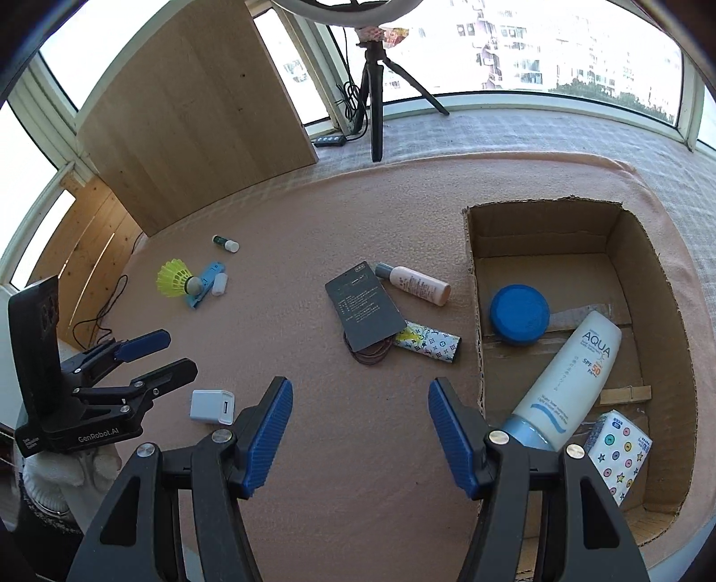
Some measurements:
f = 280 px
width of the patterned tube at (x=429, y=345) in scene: 0.022 meters
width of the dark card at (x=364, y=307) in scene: 0.049 meters
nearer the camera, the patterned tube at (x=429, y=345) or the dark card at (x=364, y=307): the patterned tube
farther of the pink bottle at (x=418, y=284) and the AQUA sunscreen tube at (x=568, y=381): the pink bottle
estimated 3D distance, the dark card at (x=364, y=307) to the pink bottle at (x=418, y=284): 0.052 meters
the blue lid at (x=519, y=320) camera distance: 0.183 meters
